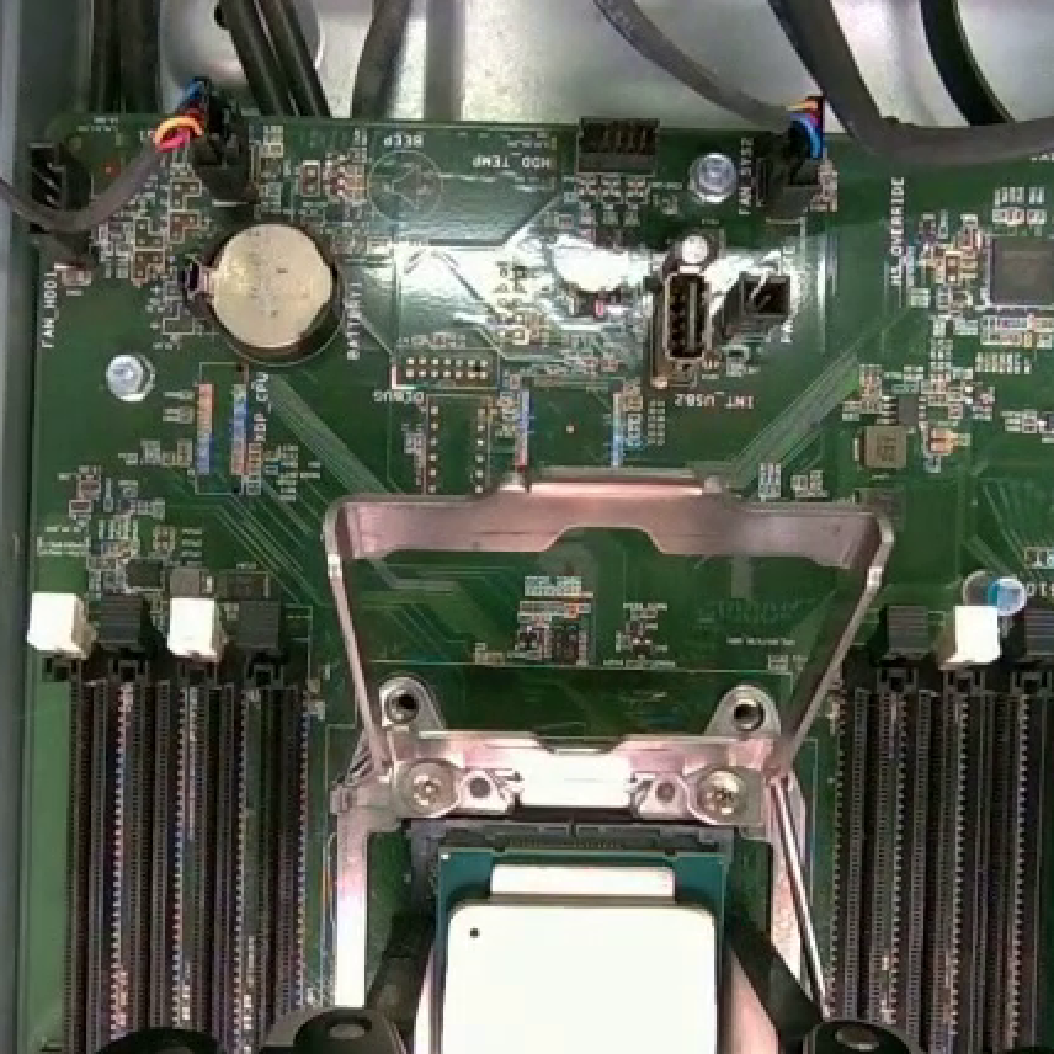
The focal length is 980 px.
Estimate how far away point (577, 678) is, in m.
0.16
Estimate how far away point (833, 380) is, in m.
0.16
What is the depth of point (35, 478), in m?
0.16
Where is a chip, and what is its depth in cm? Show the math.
Position in the image: (1025, 264)
Edge pixels: (1024, 237), (1024, 306)
Apparent span = 306 - 237 = 69 px
Physical span ≈ 1.1 cm
Depth = focal length * physical span / apparent span = 980 * 1.1 / 69 = 15.6 cm
